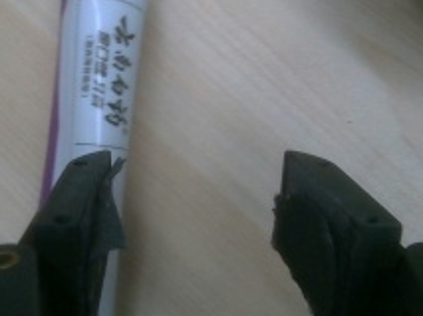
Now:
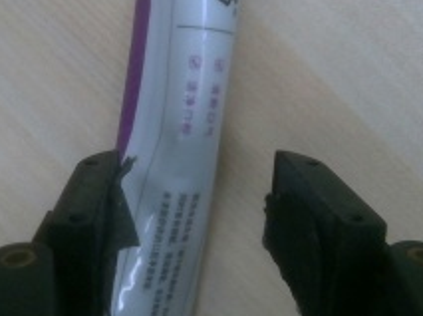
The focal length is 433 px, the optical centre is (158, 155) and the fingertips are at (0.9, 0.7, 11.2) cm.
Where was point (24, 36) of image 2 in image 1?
out of view
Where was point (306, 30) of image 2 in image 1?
[198, 145]
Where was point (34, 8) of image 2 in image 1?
out of view
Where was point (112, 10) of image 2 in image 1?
[32, 131]
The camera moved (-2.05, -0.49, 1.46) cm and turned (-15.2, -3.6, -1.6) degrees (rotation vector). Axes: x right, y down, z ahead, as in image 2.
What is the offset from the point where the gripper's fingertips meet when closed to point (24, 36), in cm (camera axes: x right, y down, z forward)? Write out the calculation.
In image 1: out of view, so can't triangulate
Depth ≈ 14.6 cm
Right of the camera = (x - centre x) * depth / focal length = (24 - 158) * 14.6 / 433 = -4.5 cm
Down from the camera = (y - centre y) * depth / focal length = (36 - 155) * 14.6 / 433 = -4.0 cm
From the fingertips = (right, down, depth) - fingertips = (-4.5, -4.0, 14.6) - (0.9, 0.7, 11.2) = (-5.4, -4.7, 3.4) cm
Between the fingers? no
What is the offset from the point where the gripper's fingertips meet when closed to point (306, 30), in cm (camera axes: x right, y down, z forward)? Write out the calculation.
In image 1: (198, 145)
Lens distortion: small
Without the rotation = (198, 145) rotated by (15.2, 3.6, 1.6) degrees = (230, 28)
Disparity in x = 230 - 306 = -76 px
Pixels from centre = 230 - 158 = 72 px
Depth = (focal length * move right - pixels from centre * move ahead) / disparity = (433 * (-2.05) - 72 * 1.46) / (-76) = (-887.65 - 105.12) / (-76) = -992.77 / (-76) = 13.1 cm
Right of the camera = (x - centre x) * depth / focal length = (306 - 158) * 13.1 / 433 = 4.5 cm
Down from the camera = (y - centre y) * depth / focal length = (30 - 155) * 13.1 / 433 = -3.8 cm
From the fingertips = (right, down, depth) - fingertips = (4.5, -3.8, 13.1) - (0.9, 0.7, 11.2) = (3.6, -4.5, 1.9) cm
Between the fingers? no
